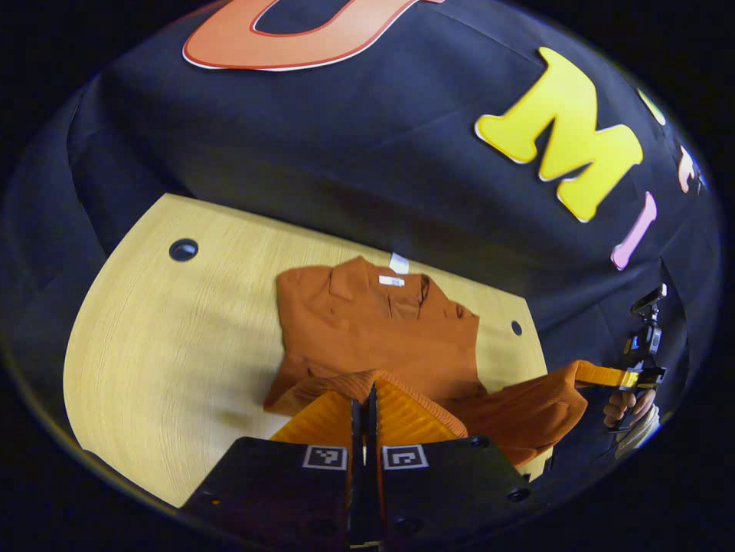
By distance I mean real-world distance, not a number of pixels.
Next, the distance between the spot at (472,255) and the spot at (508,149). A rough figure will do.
Estimated: 28 centimetres.
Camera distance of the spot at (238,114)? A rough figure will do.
The depth is 21 centimetres.
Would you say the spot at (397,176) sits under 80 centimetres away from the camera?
Yes
